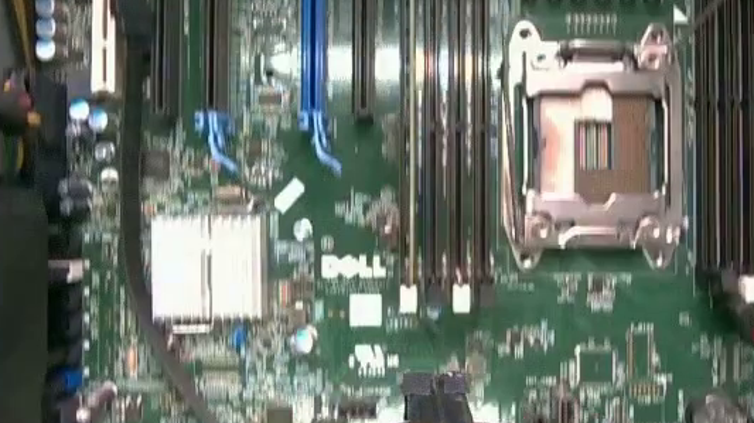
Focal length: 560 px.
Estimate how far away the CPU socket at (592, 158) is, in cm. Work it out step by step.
Physical size ~ 8.6 cm
Endpoints: (591, 40), (593, 247)
Apparent size = sqrt((593 - 591)**2 + (247 - 40)**2) = 207 px
Depth = focal length * physical size / apparent size = 560 * 8.6 / 207 = 23.3 cm
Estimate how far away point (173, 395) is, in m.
0.231
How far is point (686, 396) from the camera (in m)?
0.235
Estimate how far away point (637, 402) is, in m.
0.235
